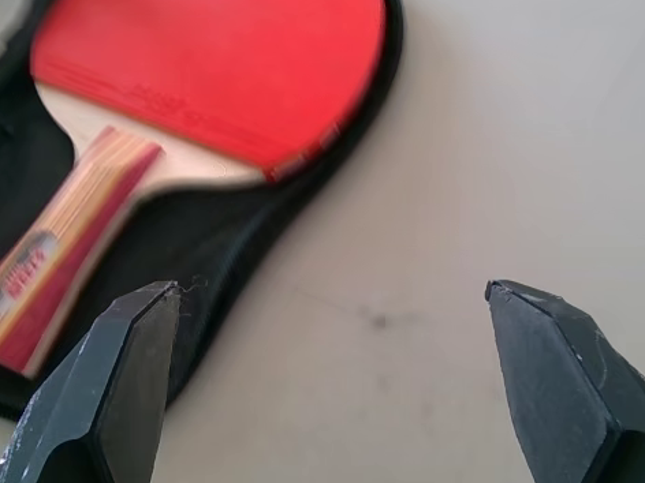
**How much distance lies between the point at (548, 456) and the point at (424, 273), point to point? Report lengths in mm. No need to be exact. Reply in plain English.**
The 3D distance between the point at (548, 456) and the point at (424, 273) comes to 117 millimeters.

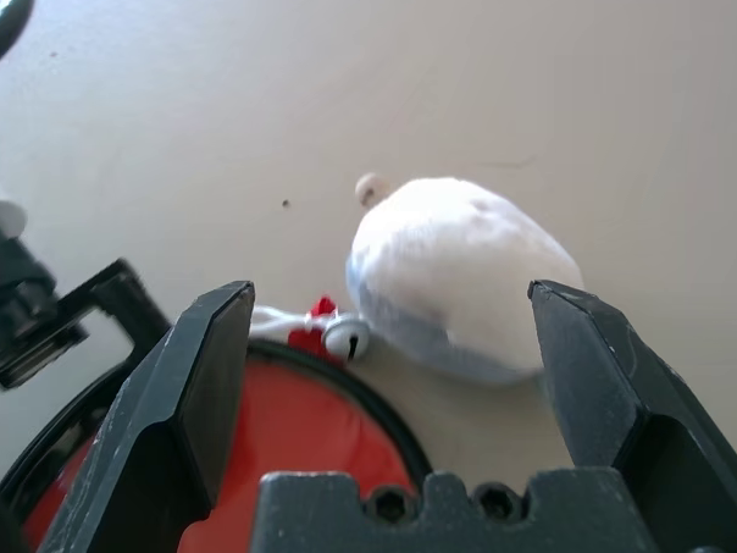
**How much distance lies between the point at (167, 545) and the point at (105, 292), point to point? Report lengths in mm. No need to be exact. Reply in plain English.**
The 3D distance between the point at (167, 545) and the point at (105, 292) comes to 125 millimeters.

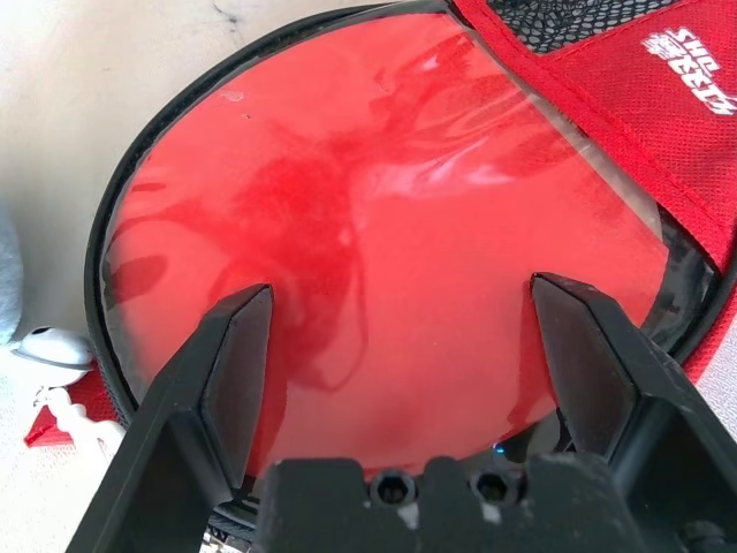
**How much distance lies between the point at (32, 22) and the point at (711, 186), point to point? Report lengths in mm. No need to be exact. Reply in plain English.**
The 3D distance between the point at (32, 22) and the point at (711, 186) comes to 271 millimeters.

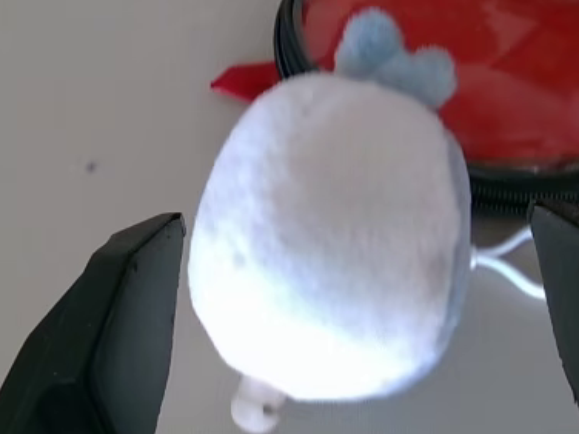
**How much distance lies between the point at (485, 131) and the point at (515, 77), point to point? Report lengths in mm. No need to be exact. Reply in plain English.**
The 3D distance between the point at (485, 131) and the point at (515, 77) comes to 31 millimeters.

